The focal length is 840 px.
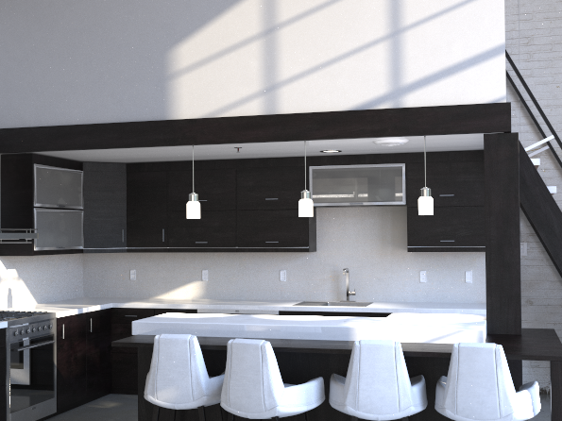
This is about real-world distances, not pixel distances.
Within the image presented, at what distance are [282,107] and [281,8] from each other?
706 mm

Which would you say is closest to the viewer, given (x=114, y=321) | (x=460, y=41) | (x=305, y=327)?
(x=305, y=327)

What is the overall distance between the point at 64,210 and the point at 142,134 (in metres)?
1.99

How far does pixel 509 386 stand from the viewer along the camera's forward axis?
449cm

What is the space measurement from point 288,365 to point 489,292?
4.67 ft

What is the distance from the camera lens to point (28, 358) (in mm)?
6637

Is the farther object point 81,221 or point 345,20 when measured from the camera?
point 81,221

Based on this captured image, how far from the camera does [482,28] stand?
5.64 metres

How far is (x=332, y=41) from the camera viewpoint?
590cm

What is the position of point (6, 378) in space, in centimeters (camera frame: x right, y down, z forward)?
(-211, 129, 634)

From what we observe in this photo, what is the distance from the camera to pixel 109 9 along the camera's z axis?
6.35 m

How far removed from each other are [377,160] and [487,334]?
2645 mm

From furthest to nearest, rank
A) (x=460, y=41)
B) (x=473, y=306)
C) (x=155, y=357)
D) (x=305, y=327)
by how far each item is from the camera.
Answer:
(x=473, y=306)
(x=460, y=41)
(x=305, y=327)
(x=155, y=357)

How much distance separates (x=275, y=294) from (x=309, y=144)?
197 cm

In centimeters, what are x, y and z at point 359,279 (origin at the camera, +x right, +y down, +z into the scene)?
(76, 67, 815)

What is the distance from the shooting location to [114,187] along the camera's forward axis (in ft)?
27.5

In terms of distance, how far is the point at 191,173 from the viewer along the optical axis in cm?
827

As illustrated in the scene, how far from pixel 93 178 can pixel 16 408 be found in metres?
2.61

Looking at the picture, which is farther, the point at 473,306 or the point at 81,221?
the point at 81,221

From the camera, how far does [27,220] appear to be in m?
7.33

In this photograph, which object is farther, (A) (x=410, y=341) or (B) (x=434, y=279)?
(B) (x=434, y=279)

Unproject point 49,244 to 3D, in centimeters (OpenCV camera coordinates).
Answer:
(-212, 31, 758)

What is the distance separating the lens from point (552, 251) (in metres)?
7.17
